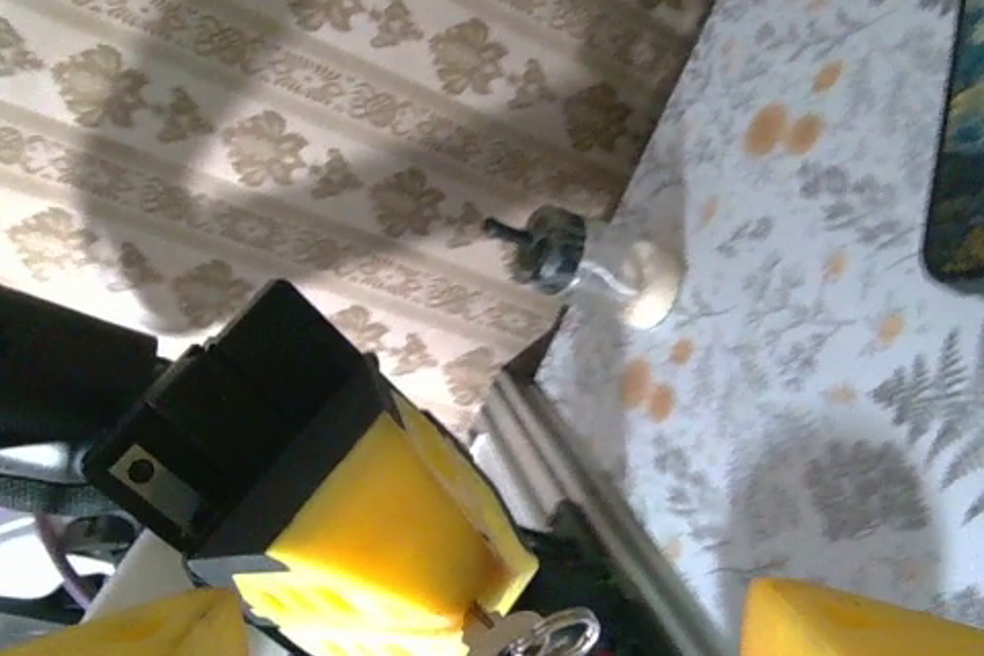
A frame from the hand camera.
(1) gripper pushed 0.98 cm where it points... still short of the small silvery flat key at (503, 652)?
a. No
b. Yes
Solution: b.
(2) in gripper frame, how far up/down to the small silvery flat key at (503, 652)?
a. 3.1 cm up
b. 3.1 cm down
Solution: b.
